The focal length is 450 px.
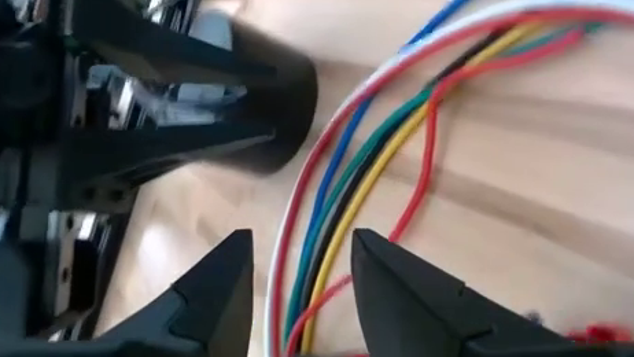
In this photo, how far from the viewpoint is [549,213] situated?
0.636 ft

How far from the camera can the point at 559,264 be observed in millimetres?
188

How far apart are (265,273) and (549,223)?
7.48 inches

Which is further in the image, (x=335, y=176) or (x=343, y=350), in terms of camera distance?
(x=335, y=176)

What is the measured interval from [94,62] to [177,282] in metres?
0.136

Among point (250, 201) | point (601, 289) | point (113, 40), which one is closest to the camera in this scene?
point (113, 40)

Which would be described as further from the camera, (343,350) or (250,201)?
(250,201)

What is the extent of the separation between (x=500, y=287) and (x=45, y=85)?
0.199 meters

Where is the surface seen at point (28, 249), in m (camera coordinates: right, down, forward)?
(-0.097, 0.024, 0.139)

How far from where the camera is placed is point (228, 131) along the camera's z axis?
16.4 cm

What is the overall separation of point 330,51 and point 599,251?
20.3cm

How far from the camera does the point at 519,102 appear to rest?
0.693 feet

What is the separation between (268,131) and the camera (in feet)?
0.566

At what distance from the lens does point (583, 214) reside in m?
0.185

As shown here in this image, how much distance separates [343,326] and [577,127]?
0.154 m

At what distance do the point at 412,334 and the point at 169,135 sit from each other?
11.3 centimetres

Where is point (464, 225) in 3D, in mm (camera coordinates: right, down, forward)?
(68, 22, 219)

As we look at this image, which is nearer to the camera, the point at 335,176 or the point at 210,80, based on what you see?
the point at 210,80

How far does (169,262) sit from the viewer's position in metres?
0.432

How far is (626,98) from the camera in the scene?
18.2 cm

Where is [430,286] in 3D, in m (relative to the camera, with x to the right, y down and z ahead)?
(0.018, 0.018, 0.077)

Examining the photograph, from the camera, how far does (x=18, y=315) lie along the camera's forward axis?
13.3cm

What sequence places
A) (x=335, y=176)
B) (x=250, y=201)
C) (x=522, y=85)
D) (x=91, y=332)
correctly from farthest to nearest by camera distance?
(x=91, y=332) → (x=250, y=201) → (x=335, y=176) → (x=522, y=85)
